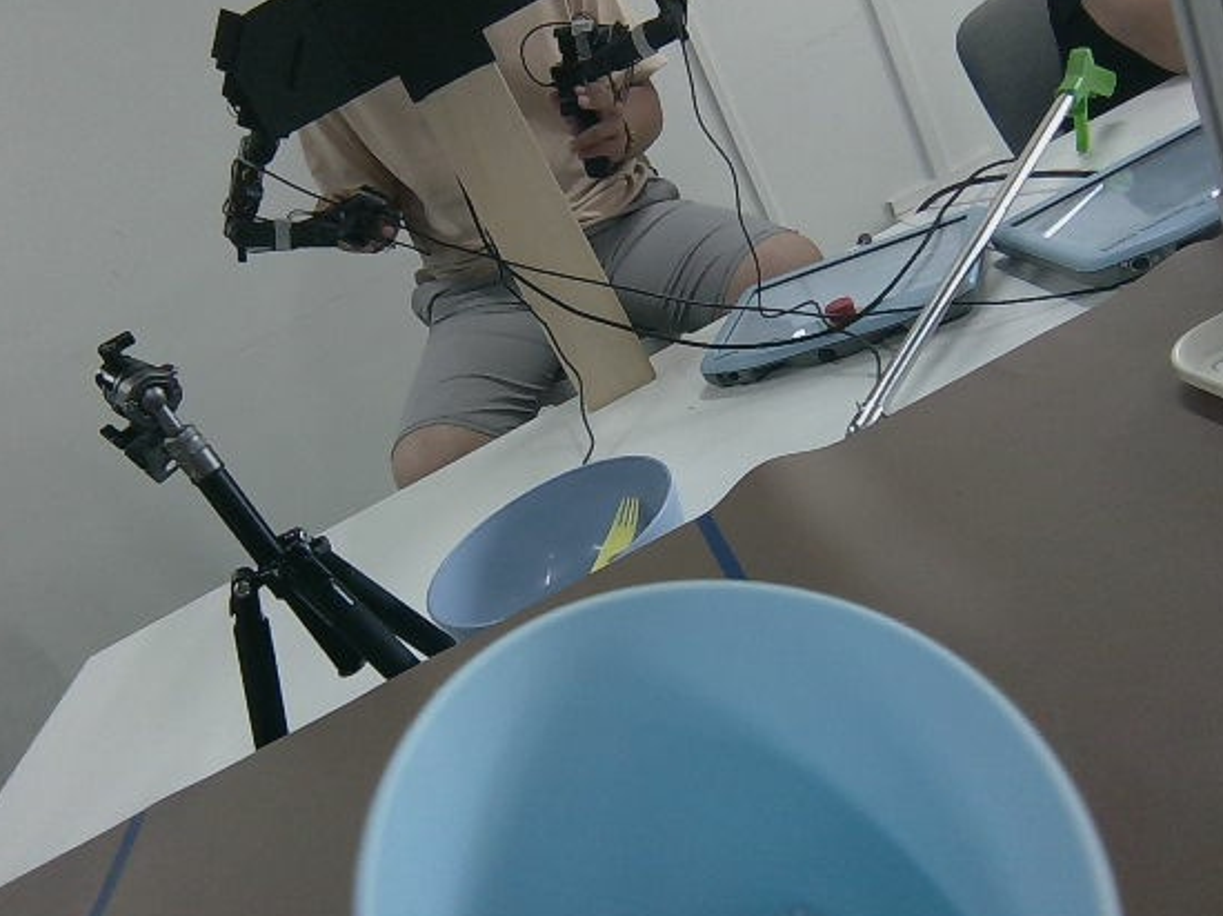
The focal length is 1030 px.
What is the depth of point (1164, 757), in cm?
33.9
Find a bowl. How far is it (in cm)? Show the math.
Location: (539, 541)
Opposite edges: (427, 606), (668, 472)
Size in the image = sqrt((668 - 427)**2 + (606 - 472)**2) = 276 px
Real size ~ 19.6 cm
Distance = focal length * real size / size in the image = 1030 * 19.6 / 276 = 73.1 cm
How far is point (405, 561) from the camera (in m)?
1.09
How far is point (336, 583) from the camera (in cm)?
67.8
